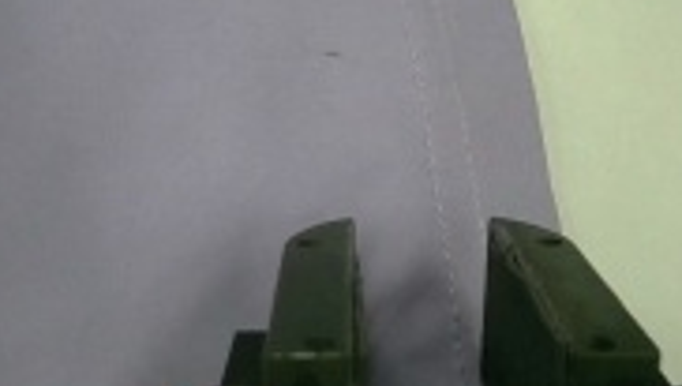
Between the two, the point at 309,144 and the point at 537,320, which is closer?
the point at 537,320

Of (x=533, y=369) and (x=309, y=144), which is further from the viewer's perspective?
(x=309, y=144)

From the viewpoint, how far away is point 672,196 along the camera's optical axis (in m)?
0.130

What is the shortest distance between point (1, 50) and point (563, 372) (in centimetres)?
7.6

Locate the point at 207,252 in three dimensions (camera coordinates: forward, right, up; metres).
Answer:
(0.098, -0.016, -0.007)

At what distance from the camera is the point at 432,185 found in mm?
104

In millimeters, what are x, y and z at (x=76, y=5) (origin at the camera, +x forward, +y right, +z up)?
(106, -34, 24)

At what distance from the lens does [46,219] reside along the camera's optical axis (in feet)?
0.315

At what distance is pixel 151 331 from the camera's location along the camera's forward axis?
0.094m

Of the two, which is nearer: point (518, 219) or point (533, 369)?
point (533, 369)

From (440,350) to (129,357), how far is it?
3.6 cm

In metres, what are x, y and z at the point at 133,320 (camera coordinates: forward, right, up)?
(0.094, -0.024, -0.015)

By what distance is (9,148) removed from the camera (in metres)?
0.098

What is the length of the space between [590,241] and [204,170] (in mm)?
61

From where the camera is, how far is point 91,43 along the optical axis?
0.344 feet

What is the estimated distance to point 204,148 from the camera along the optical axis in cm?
10.3

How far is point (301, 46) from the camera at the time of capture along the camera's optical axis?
0.112 meters

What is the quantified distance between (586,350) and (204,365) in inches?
1.79

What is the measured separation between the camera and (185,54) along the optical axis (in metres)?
0.108
